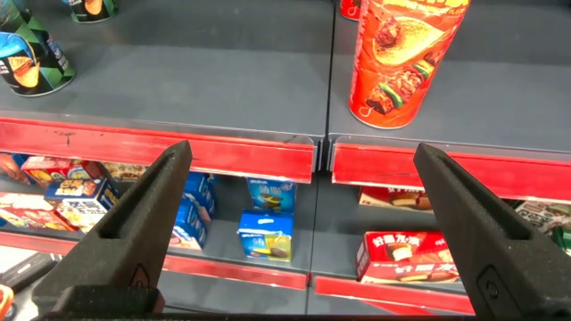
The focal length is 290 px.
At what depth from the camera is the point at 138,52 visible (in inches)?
14.52

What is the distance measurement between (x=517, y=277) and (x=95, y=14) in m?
0.532

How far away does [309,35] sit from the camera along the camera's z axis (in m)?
0.376

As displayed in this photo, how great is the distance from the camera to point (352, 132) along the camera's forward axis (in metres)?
0.270

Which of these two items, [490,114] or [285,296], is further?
[285,296]

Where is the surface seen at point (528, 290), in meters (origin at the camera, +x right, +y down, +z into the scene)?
(0.056, 0.030, 0.066)

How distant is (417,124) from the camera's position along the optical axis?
27.2cm

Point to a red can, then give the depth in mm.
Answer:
(406, 62), 217 mm

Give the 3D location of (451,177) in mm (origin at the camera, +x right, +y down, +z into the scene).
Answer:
(57, 6, 100)

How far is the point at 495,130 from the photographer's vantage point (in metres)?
0.264

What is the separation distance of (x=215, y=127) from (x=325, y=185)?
428 millimetres

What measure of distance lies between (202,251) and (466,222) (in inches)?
21.85

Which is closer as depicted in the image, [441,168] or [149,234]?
[149,234]

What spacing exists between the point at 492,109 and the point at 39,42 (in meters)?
0.455

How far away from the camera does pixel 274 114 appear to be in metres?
0.290

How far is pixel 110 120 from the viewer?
29.6 centimetres

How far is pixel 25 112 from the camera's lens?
0.307 m

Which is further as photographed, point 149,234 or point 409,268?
point 409,268
